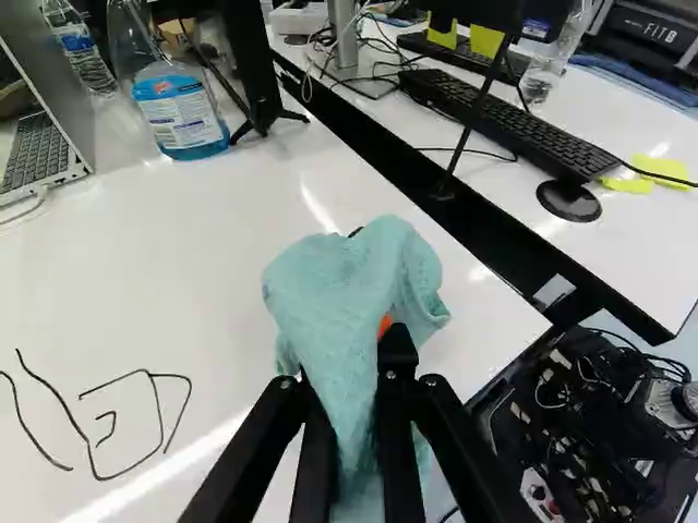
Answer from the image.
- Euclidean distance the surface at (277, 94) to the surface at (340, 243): 37 centimetres
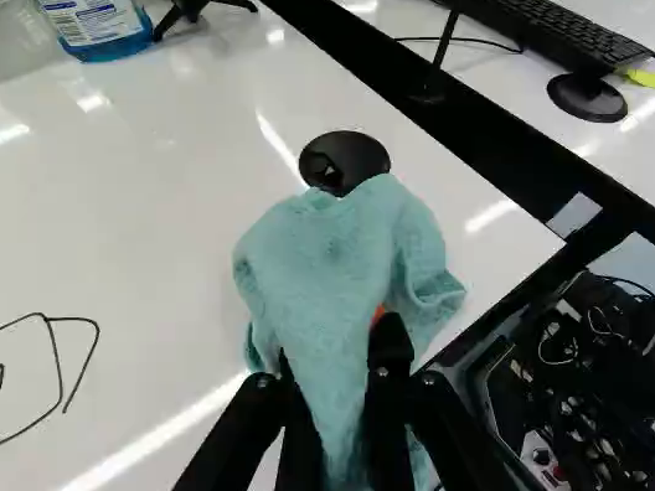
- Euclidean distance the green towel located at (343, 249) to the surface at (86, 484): 20 centimetres
